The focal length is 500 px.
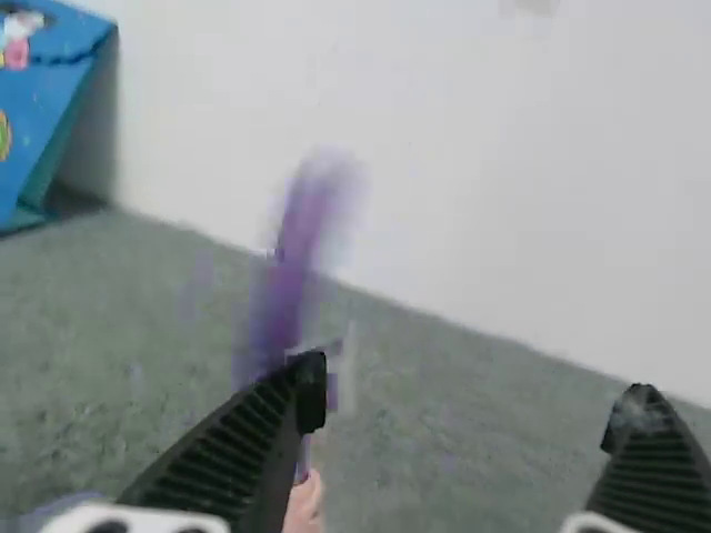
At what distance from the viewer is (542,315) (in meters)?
0.539

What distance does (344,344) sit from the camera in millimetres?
493

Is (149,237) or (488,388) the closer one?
(488,388)

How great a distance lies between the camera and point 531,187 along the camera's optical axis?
491 millimetres

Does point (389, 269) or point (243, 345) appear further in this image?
point (389, 269)

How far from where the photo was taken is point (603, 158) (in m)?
0.463

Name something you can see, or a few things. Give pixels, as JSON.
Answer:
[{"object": "blurred purple strap", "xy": [297, 250]}]

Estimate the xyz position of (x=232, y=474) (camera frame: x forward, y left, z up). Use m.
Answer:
(0.087, 0.023, -0.036)

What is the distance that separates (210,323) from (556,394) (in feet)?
1.128

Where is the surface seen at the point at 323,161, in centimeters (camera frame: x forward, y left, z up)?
(54.4, 4.7, 11.5)

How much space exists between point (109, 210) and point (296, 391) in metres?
0.602

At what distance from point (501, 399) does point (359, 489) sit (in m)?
0.184

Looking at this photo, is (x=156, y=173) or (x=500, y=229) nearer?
(x=500, y=229)

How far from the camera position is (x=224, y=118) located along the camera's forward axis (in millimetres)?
555

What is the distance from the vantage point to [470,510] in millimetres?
359

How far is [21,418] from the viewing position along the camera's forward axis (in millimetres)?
340

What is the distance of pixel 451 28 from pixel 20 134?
45.2 centimetres

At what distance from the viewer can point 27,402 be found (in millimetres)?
351
